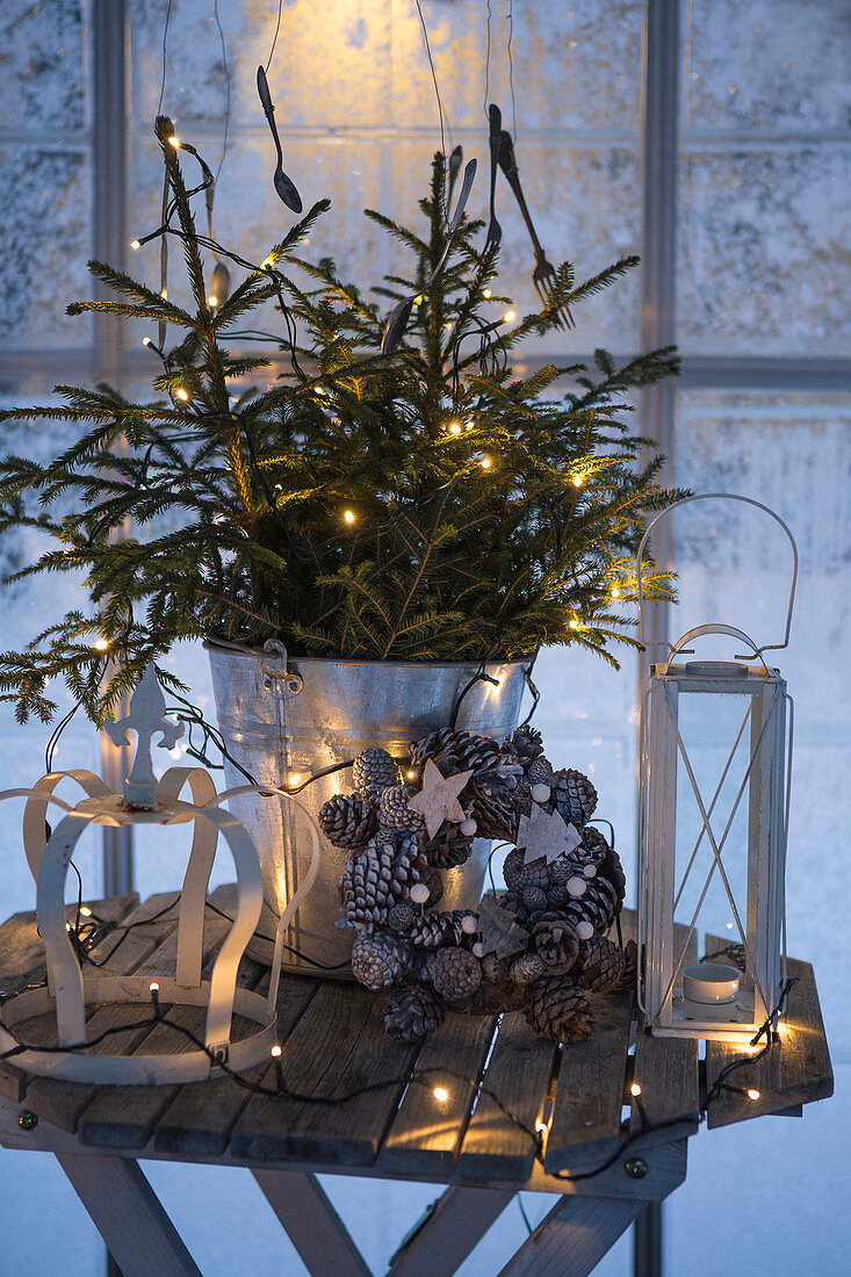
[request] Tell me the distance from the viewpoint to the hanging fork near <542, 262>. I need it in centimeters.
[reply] 141.5 centimeters.
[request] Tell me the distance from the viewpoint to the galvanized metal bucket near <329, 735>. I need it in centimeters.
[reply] 119.8 centimeters.
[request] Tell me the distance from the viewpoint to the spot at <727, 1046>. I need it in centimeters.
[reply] 112.1 centimeters.
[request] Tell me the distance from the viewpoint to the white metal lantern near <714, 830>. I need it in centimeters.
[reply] 114.6 centimeters.
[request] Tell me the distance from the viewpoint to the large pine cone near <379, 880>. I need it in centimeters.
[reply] 112.5 centimeters.
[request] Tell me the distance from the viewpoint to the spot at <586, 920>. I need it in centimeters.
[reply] 115.0 centimeters.
